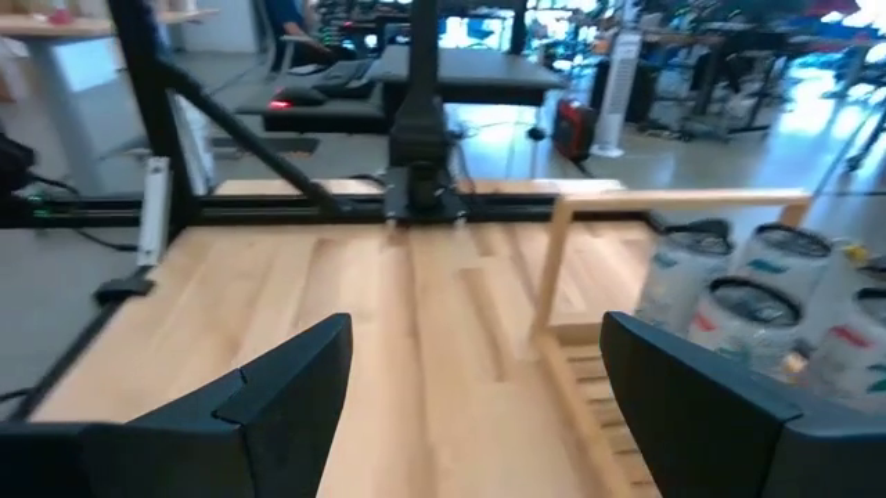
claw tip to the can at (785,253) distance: 0.359 m
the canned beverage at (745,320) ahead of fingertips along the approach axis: 0.146 m
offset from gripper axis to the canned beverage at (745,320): Right: 0.176 m / down: 0.079 m
